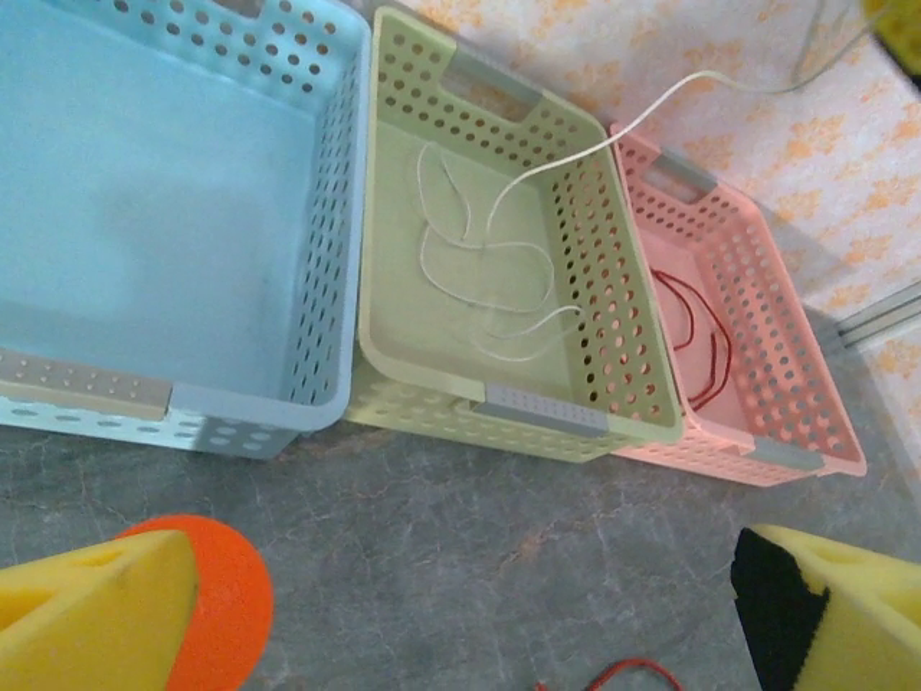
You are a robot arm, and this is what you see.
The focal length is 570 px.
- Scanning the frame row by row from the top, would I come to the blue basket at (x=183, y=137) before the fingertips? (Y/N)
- Y.
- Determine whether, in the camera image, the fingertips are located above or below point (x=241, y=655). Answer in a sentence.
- In the camera image, the fingertips are above point (x=241, y=655).
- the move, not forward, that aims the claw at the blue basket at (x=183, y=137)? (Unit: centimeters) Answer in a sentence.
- It needs 17.4 centimetres to the left and 3.7 centimetres up.
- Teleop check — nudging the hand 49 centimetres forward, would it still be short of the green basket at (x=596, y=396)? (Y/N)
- N
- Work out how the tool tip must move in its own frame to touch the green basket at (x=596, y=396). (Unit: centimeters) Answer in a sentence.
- Measured from the fingertips in the tool frame, the green basket at (x=596, y=396) lies 9.7 centimetres to the right, 13.8 centimetres down and 28.4 centimetres forward.
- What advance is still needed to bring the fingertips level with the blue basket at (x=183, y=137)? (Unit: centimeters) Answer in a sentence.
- The blue basket at (x=183, y=137) is 29.9 centimetres ahead.
